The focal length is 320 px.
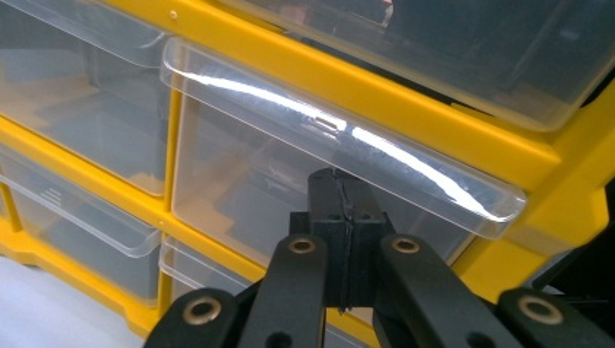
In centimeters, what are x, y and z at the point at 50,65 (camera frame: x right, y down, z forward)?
(-11.3, -4.7, 13.7)

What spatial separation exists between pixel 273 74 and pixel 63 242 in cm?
20.0

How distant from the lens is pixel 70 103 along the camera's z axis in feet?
0.471

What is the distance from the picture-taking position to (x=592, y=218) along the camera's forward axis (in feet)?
0.260

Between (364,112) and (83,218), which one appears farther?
(83,218)

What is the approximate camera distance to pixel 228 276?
0.496 feet

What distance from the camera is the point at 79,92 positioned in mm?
138

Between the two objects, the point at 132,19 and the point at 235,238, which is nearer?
the point at 132,19

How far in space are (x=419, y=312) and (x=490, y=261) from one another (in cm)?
5.9

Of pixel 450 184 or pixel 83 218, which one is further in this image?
pixel 83 218

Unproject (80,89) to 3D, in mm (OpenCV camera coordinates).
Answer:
(-99, -37, 137)

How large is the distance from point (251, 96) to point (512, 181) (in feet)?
0.263

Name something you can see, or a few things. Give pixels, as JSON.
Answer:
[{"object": "transparent plastic drawer", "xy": [290, 180]}]

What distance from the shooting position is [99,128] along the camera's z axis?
0.144 metres

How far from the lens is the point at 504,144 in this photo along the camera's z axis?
0.275 ft

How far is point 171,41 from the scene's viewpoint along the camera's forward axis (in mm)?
104

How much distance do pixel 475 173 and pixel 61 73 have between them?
0.552ft

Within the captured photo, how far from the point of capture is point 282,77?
3.81 inches
